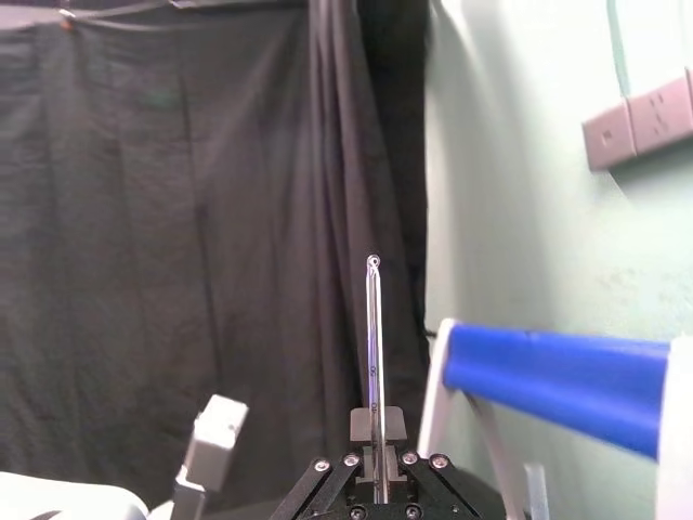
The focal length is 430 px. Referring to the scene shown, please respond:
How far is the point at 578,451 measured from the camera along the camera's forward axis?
0.820 metres

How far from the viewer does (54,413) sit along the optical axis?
1.144 meters

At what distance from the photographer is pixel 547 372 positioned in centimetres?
34.9

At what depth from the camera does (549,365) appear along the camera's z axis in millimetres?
348

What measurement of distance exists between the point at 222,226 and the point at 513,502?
953mm

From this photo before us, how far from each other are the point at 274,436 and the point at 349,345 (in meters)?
0.379

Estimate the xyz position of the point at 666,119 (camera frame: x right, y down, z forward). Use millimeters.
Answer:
(435, -203, 582)

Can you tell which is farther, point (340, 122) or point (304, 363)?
point (304, 363)

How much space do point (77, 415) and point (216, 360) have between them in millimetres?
401

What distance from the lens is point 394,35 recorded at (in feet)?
3.957

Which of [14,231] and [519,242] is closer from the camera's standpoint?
[519,242]

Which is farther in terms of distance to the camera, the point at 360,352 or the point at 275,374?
the point at 275,374

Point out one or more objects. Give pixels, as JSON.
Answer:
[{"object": "thermometer", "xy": [375, 347]}]

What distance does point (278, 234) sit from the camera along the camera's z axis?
1.188 meters

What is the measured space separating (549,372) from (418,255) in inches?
33.63

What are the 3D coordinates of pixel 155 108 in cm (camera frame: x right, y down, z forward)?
(-54.5, -44.2, 118.2)

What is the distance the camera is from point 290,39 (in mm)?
1223

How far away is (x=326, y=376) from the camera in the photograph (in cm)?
101.8
